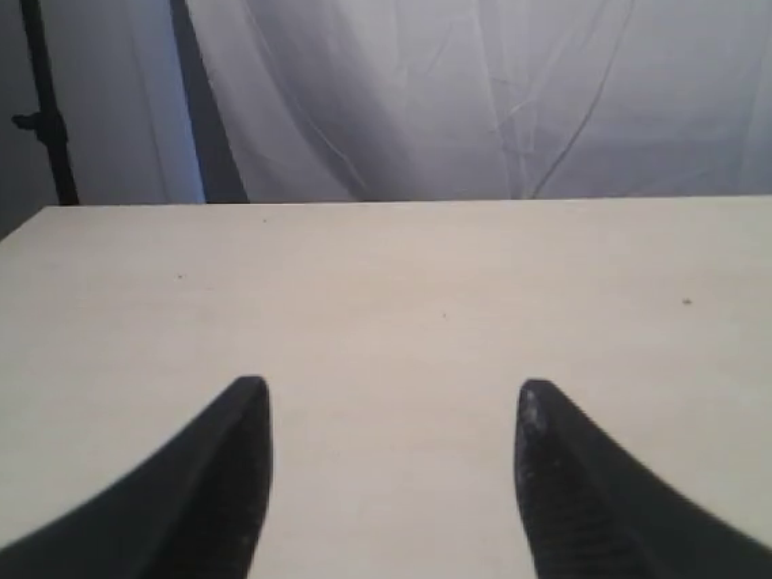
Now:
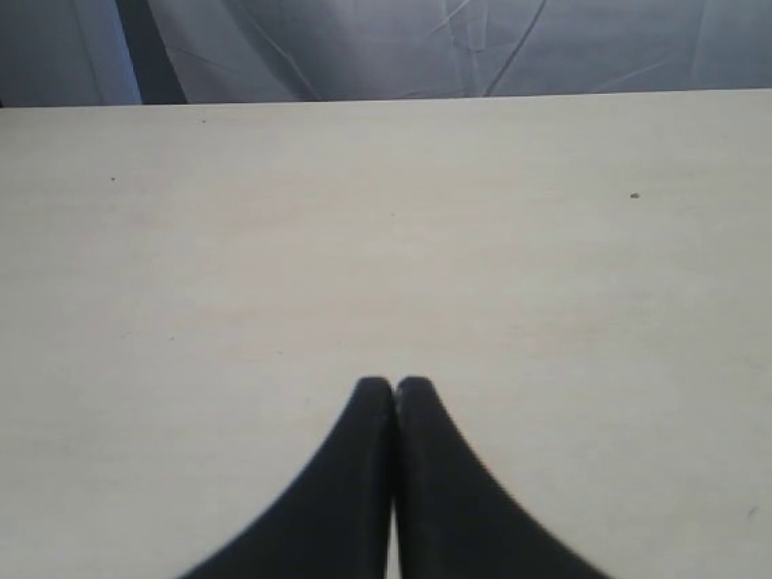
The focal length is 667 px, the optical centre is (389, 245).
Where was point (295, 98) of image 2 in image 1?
[350, 196]
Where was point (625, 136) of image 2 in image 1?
[677, 244]
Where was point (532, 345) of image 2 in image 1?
hidden
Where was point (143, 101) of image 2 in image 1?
[207, 197]
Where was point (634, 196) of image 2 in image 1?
[688, 307]
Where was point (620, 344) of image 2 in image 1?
[682, 467]
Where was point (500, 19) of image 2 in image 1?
[549, 125]
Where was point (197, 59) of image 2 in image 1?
[260, 159]
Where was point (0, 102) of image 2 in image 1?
[76, 197]
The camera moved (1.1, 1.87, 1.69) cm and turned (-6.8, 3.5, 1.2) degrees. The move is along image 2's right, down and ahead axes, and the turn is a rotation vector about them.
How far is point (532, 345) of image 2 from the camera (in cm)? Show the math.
In image 1: hidden, so can't triangulate
Depth by eye ≈ 37.5 cm
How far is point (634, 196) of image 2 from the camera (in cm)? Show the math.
In image 1: (688, 307)
Lens distortion: small
Corrected for the turn = (688, 307) rotated by (6.8, -3.5, -1.2) degrees = (640, 221)
Shift in y = 221 - 196 = 25 px
Pixels from centre = 221 - 245 = -24 px
Depth = (focal length * move down - pixels from centre * move ahead) / shift = (667 * 1.87 - (-24) * 1.69) / 25 = (1247.29 - (-40.56)) / 25 = 1287.85 / 25 = 51.5 cm
